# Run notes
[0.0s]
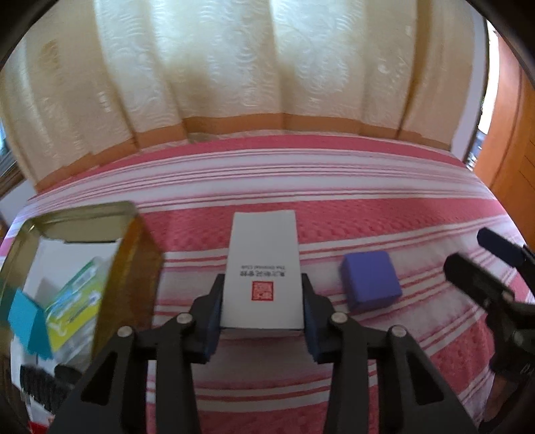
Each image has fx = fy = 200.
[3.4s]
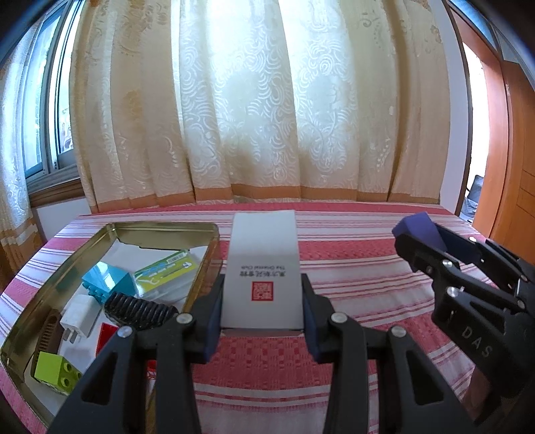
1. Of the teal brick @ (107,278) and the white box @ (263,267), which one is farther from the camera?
the teal brick
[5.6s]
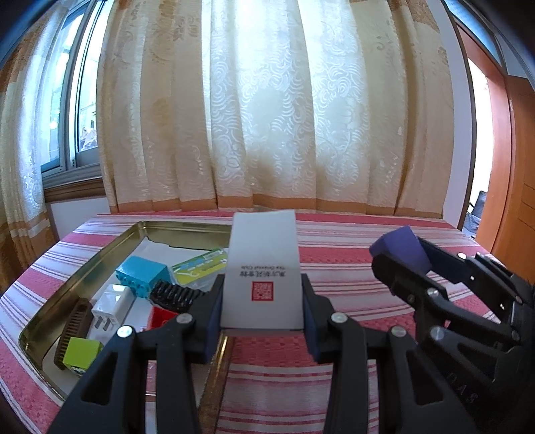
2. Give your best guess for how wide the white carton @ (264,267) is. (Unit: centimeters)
about 4.0 cm
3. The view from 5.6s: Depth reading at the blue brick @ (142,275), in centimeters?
about 20.0 cm
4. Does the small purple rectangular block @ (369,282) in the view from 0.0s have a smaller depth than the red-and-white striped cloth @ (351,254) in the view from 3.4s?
yes
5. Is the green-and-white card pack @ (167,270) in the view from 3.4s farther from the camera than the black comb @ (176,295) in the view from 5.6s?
yes
